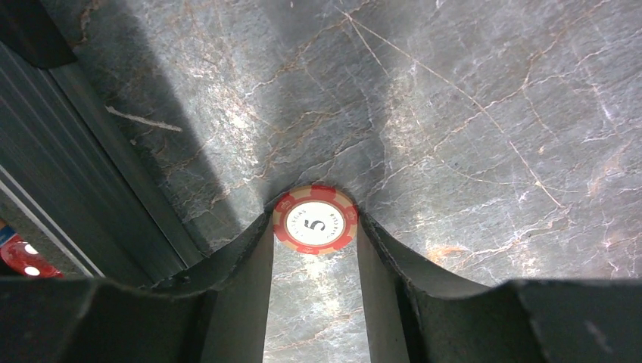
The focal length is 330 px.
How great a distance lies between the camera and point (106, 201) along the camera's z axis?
4.08 inches

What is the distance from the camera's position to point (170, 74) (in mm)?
115

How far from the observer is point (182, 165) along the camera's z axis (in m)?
0.14

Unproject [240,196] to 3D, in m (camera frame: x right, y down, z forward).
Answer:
(-0.035, 0.006, 0.144)

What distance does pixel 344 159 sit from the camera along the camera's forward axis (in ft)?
0.44

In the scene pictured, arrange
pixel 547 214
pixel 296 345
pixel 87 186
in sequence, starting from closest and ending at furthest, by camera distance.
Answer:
pixel 87 186
pixel 547 214
pixel 296 345

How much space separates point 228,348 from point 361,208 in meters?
0.09

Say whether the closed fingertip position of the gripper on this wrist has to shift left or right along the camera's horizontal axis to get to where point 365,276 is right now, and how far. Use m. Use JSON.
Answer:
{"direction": "right", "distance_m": 0.017}

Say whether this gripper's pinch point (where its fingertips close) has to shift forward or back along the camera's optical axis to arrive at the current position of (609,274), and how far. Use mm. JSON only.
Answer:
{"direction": "forward", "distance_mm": 22}

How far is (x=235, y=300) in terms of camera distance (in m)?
0.07

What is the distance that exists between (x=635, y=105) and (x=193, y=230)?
0.19 metres

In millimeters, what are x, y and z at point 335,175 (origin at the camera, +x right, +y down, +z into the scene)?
(7, -3, 138)

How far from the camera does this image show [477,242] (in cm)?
15.9

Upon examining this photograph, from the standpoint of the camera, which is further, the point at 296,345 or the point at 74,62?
the point at 296,345

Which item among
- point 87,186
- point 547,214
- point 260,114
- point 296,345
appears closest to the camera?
point 87,186

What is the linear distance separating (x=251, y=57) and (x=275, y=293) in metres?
0.13

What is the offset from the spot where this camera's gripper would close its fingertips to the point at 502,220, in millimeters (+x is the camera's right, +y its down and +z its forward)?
(86, 1, 1)

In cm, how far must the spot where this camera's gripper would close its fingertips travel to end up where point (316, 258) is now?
2.8

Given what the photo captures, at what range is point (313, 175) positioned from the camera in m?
0.14

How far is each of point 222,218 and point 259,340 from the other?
68mm

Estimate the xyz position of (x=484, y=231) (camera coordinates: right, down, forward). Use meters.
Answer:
(0.078, 0.023, 0.155)

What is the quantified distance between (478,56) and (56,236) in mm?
139

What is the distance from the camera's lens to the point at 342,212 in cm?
14.3

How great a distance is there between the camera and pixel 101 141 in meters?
0.11

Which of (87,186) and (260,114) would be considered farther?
(260,114)

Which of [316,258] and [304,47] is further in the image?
[316,258]
